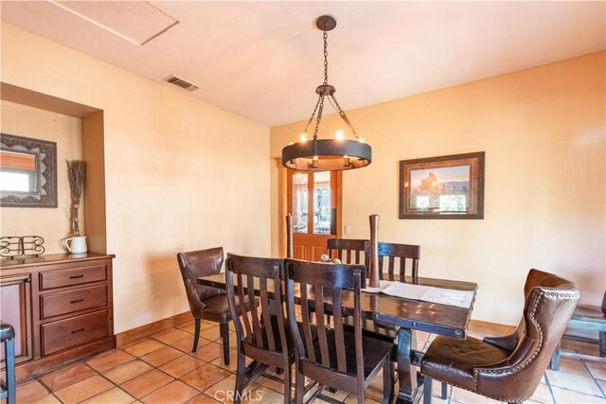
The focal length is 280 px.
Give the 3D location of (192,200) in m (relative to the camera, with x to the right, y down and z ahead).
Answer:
(-1.44, -0.02, 3.72)

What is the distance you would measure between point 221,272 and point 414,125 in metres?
2.97

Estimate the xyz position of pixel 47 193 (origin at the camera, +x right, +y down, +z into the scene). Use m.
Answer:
(-2.54, -0.08, 2.83)

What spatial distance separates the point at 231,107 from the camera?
4.09 m

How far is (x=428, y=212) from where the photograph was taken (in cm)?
353

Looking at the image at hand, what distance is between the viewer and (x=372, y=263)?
2.12 meters

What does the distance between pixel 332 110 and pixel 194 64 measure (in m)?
2.05

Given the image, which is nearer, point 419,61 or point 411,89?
point 419,61

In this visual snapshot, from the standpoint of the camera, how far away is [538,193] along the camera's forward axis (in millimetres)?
2959

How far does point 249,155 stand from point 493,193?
340cm

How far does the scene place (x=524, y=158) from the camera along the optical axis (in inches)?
119

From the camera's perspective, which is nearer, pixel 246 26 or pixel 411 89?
pixel 246 26

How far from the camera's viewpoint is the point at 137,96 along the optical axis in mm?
3145

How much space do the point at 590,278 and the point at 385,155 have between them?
2.43 metres

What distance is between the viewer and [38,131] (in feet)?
9.23

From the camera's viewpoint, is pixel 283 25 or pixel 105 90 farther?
pixel 105 90

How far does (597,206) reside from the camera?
2.71m

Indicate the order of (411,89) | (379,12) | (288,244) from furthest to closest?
(411,89)
(288,244)
(379,12)

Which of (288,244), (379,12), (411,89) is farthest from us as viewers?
(411,89)

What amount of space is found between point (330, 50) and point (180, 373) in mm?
3140

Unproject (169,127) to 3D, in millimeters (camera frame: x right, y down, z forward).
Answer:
(-1623, -913, 3473)

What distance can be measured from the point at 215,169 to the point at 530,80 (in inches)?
153

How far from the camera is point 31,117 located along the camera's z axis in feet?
9.09
